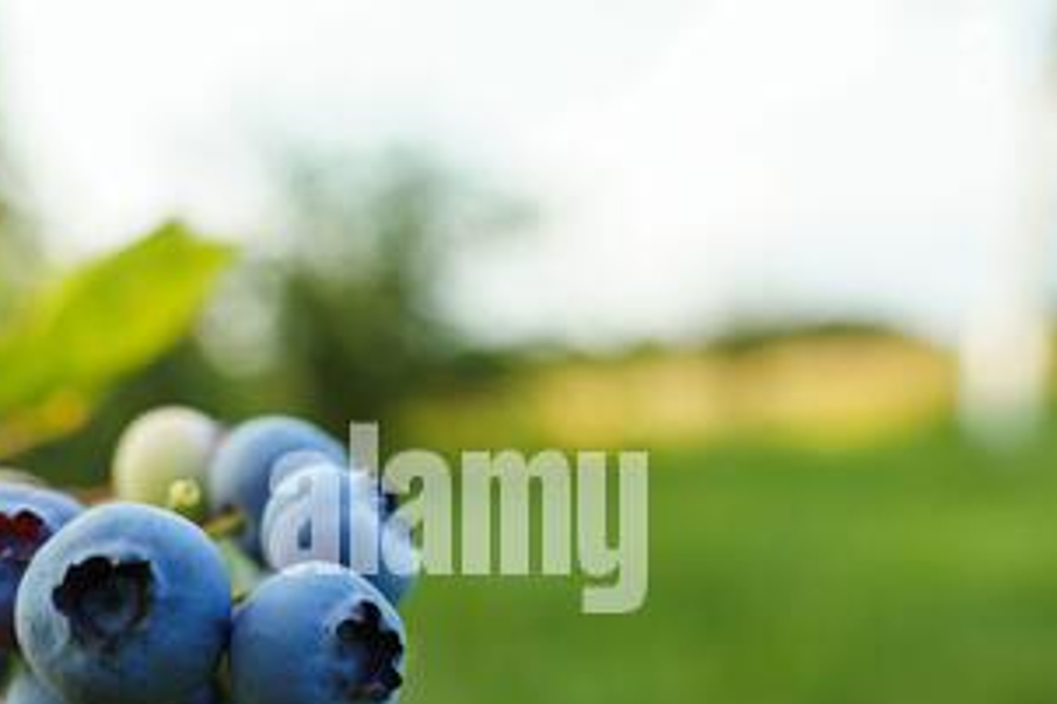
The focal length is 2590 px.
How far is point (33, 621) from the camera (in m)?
0.18
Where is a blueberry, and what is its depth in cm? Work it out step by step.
Pixel: (124, 611)
Endpoints: (61, 695), (190, 523)
Apparent span = sqrt((190 - 61)^2 + (695 - 523)^2) = 215 px
Real span ≈ 1.5 cm
Depth = focal length * real span / apparent span = 2590 * 1.5 / 215 = 18.1 cm
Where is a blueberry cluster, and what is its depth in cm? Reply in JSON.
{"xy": [145, 639], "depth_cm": 18.0}
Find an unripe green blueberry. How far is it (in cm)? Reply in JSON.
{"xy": [162, 453], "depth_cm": 20.6}
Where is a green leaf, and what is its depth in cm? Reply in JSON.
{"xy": [22, 344], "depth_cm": 25.3}
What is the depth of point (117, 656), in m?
0.18
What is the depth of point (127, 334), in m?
0.25
